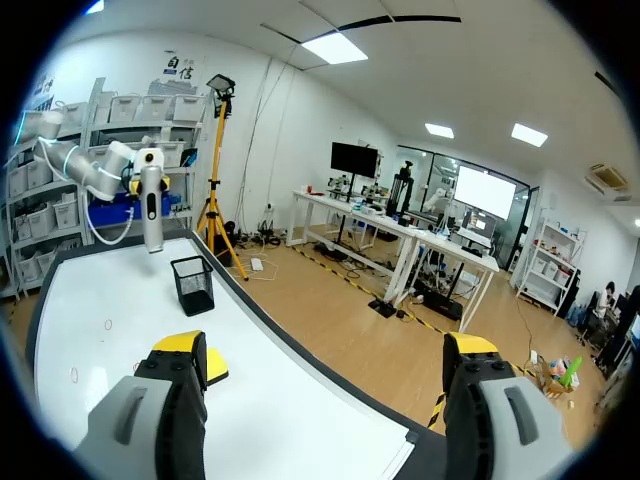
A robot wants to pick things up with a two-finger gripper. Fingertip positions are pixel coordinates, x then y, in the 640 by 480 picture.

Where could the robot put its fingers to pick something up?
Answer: [[173, 286], [212, 279]]

